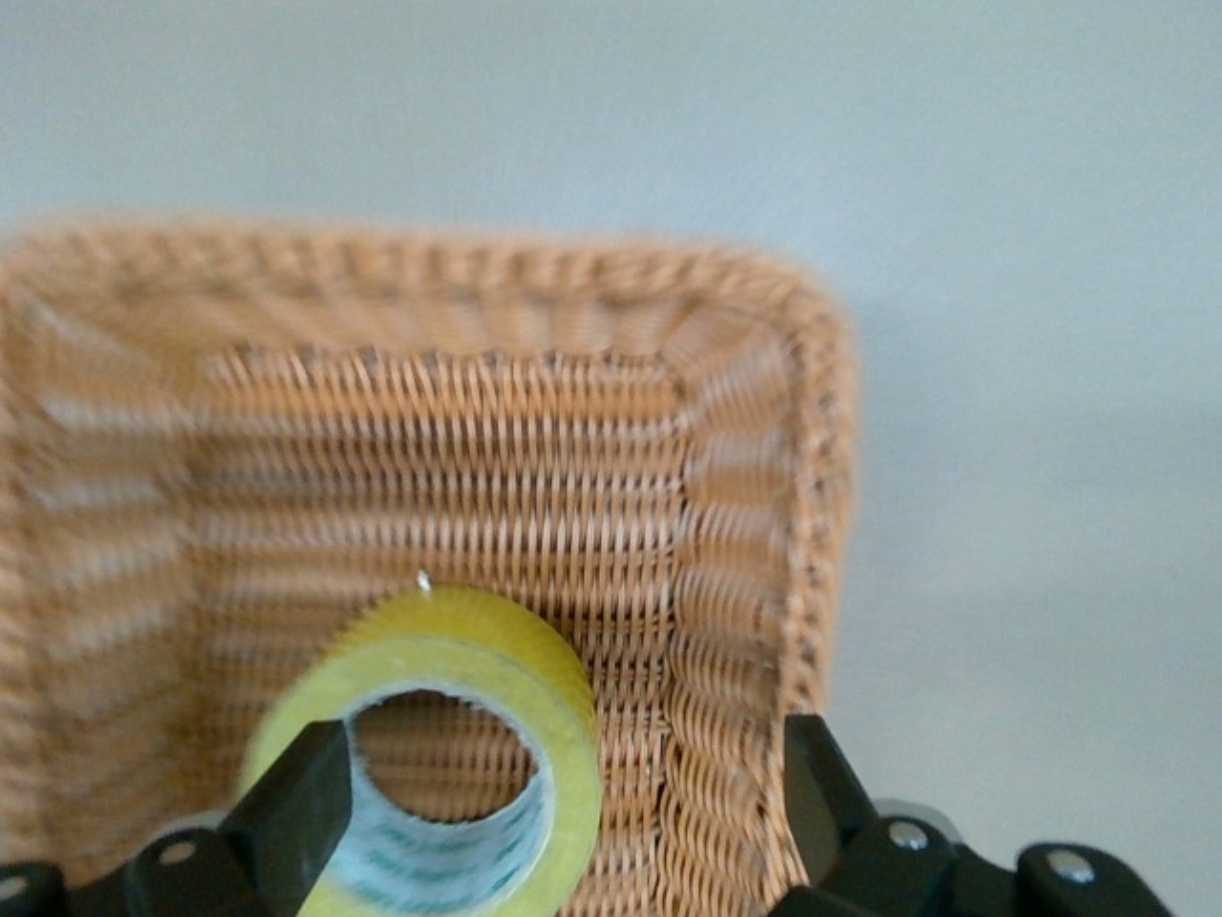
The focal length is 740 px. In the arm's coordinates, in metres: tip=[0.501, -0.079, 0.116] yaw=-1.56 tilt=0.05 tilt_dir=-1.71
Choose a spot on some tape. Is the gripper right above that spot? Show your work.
Tape: at (499, 660)
Spot straight below the gripper: (568, 593)
Error right in the image ≈ -0.020 m
Error up in the image ≈ -0.006 m
Image right, in the arm's axes = (cos(yaw), sin(yaw)) = (cos(-1.56), sin(-1.56)) = (0.011, -1.000)
Image up, in the arm's axes = (-sin(yaw), cos(yaw)) = (1.000, 0.011)
Move = error right × image right + error up × image up = -0.020 × (0.011, -1.000) + (-0.006) × (1.000, 0.011) = (-0.006, 0.020) m
Target = tip + move = (0.501, -0.079) + (-0.006, 0.020) = (0.495, -0.059) m
Length of the move = √((-0.006)² + 0.020²) = 0.021 m
Lined up (within 0.02 m)? 0.021 ≥ 0.02, so no
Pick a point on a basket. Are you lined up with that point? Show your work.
Basket: at (812, 402)
Spot straight below the gripper: (568, 593)
Error right in the image ≈ 0.068 m
Error up in the image ≈ 0.069 m
Image right, in the arm's axes = (cos(yaw), sin(yaw)) = (cos(-1.56), sin(-1.56)) = (0.011, -1.000)
Image up, in the arm's axes = (-sin(yaw), cos(yaw)) = (1.000, 0.011)
Move = error right × image right + error up × image up = 0.068 × (0.011, -1.000) + 0.069 × (1.000, 0.011) = (0.070, -0.067) m
Target = tip + move = (0.501, -0.079) + (0.070, -0.067) = (0.571, -0.146) m
Length of the move = √(0.070² + (-0.067)²) = 0.097 m
Lined up (within 0.02 m)? 0.097 ≥ 0.02, so no
